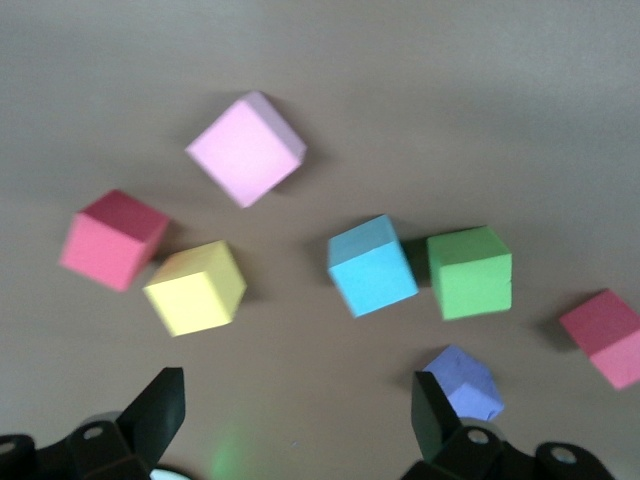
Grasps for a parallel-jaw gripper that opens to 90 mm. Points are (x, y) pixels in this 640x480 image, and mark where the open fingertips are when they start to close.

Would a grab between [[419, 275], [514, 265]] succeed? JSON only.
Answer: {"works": true}

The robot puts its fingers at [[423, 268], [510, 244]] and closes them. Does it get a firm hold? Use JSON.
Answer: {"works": true}

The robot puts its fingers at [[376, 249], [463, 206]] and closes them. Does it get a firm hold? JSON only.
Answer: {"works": false, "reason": "finger_hits_object"}

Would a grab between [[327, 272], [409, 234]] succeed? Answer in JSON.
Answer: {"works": true}

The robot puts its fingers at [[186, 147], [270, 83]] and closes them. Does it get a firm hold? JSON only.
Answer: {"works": true}

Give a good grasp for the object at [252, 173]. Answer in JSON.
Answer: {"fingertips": [[236, 90], [269, 196]]}

